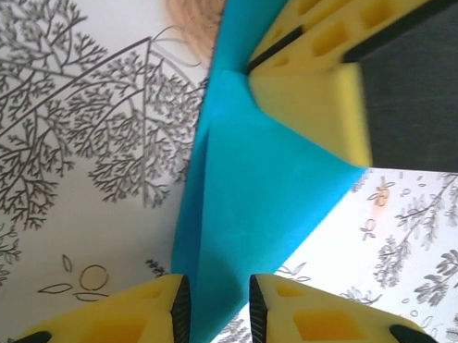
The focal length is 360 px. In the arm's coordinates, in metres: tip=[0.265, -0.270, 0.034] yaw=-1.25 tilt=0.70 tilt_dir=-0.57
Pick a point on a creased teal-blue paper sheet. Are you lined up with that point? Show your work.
Creased teal-blue paper sheet: at (262, 185)
Spot straight below the gripper: (196, 275)
Offset right in the picture ≈ 0.027 m
Offset up in the picture ≈ 0.024 m
Picture right, in the arm's axes = (cos(yaw), sin(yaw)) = (cos(-1.25), sin(-1.25)) = (0.315, -0.949)
Picture up, in the arm's axes = (-sin(yaw), cos(yaw)) = (0.949, 0.315)
Move = offset right × picture right + offset up × picture up = 0.027 × (0.315, -0.949) + 0.024 × (0.949, 0.315) = (0.031, -0.018) m
Target = tip + move = (0.265, -0.270) + (0.031, -0.018) = (0.296, -0.288) m
Length of the move = √(0.031² + (-0.018)²) = 0.036 m
Lined up (within 0.02 m)? 0.036 ≥ 0.02, so no
